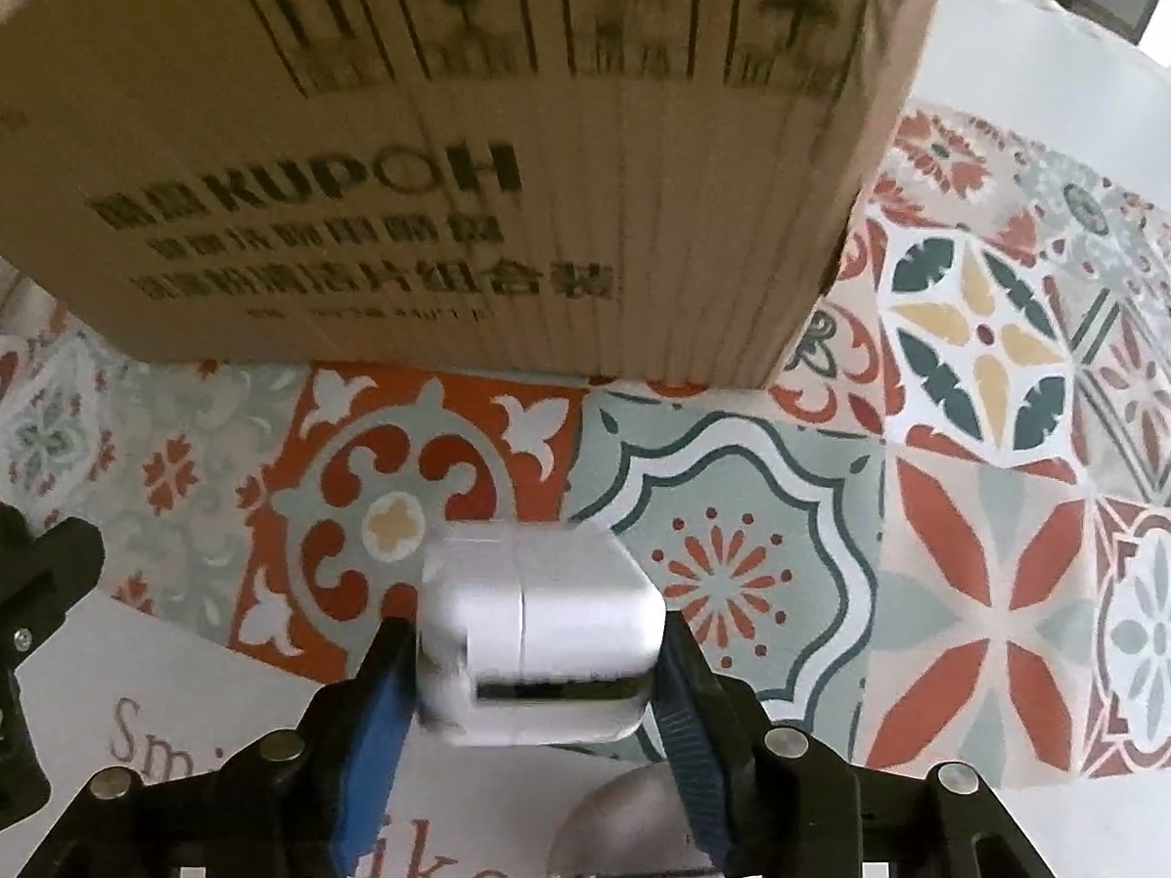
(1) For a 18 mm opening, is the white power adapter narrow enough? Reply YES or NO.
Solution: NO.
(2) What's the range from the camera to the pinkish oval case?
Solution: It's roughly 108 mm from the lens.
